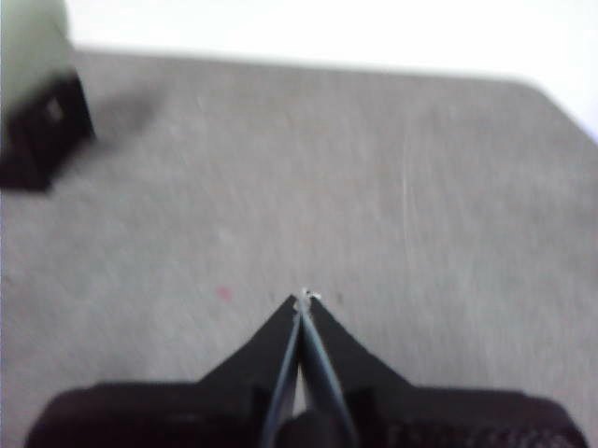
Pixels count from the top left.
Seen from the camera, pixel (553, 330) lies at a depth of 319mm.
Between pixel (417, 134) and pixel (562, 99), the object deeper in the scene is pixel (562, 99).
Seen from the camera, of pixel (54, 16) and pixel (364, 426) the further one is pixel (54, 16).
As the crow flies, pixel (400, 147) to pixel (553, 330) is 270mm.
